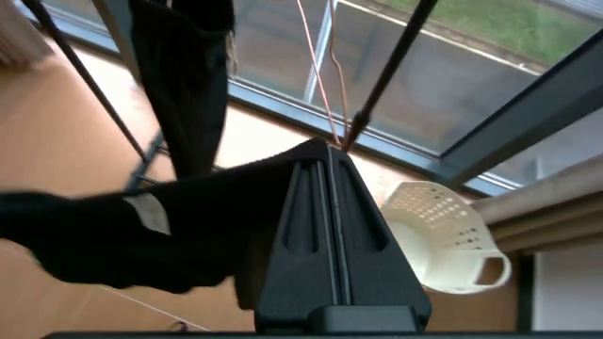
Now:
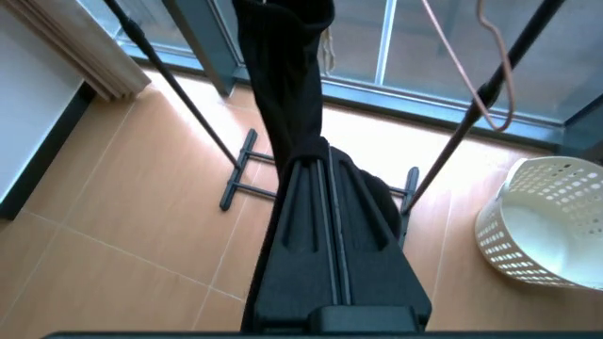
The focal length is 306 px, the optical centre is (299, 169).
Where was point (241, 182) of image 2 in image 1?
[147, 175]
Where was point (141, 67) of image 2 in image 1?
[43, 35]
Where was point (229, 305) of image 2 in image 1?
[115, 303]
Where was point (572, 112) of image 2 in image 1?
[446, 147]
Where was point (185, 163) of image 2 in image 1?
[84, 148]
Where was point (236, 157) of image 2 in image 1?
[145, 149]
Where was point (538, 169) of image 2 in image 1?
[413, 190]
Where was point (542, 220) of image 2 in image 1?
[415, 235]
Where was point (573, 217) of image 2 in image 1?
[437, 233]
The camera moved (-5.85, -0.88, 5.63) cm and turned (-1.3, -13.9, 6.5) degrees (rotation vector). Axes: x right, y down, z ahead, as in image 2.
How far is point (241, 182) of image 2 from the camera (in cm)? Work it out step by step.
Same point in image 1: (147, 175)
Lens distortion: small
Corrected for the turn = (147, 175) rotated by (1.3, 13.9, -6.5) degrees = (232, 180)
Disparity in x = 232 - 241 = -9 px, too small to triangulate
Estimated depth ≈ 139.8 cm
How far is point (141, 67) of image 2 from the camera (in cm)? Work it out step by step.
Same point in image 1: (43, 35)
Lens distortion: small
Corrected for the turn = (43, 35) rotated by (1.3, 13.9, -6.5) degrees = (137, 70)
Disparity in x = 137 - 141 = -4 px, too small to triangulate
Estimated depth ≈ 175.8 cm
